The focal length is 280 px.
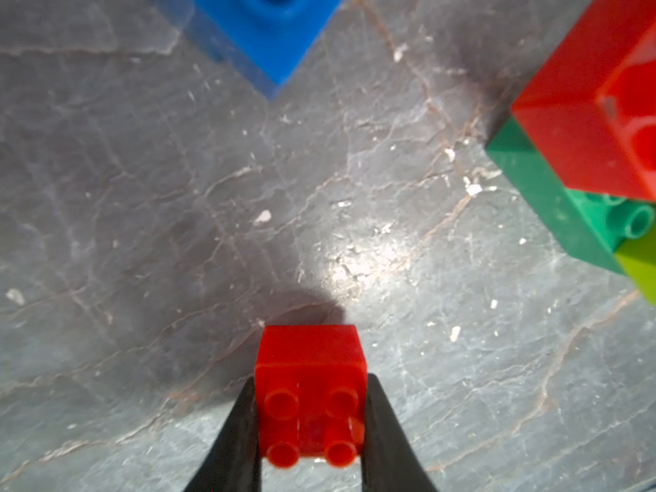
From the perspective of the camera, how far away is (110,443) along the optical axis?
0.091 metres

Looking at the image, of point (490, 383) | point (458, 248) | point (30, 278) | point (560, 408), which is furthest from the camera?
point (560, 408)

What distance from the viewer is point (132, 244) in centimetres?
7.4

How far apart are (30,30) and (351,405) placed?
116 millimetres

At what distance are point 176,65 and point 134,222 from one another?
0.131ft

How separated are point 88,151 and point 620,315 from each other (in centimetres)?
21.9

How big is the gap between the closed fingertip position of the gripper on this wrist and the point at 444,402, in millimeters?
69

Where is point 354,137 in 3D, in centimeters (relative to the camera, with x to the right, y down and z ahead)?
(0.7, -3.0, 8.2)

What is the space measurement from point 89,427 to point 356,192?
0.115 m

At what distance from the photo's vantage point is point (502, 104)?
0.091m

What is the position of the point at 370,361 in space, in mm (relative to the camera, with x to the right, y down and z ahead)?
(16, 42, 110)

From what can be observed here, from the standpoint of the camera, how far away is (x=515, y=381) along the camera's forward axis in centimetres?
13.7

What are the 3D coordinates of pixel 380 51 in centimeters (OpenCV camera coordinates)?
(1.4, -5.1, 7.6)

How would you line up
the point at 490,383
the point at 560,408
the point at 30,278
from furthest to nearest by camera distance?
the point at 560,408, the point at 490,383, the point at 30,278

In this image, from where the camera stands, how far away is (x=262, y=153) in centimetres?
7.6

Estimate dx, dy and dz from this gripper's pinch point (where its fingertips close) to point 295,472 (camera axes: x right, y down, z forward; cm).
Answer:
(-0.7, 4.2, 2.3)

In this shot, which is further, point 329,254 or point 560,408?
point 560,408

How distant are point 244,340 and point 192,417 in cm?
3.5

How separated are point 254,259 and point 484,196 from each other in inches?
3.20

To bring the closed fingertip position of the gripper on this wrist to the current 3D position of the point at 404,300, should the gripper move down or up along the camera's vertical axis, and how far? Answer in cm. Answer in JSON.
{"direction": "up", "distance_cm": 2.9}

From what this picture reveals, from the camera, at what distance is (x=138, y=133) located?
2.61 inches

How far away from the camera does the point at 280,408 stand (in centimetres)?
7.8

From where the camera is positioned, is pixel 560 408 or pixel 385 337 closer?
pixel 385 337

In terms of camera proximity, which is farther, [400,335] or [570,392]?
[570,392]

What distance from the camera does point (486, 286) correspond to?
0.114 m

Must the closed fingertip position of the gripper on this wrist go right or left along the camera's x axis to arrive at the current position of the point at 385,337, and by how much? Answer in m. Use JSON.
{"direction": "right", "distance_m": 0.029}

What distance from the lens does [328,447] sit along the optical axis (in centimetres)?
8.0
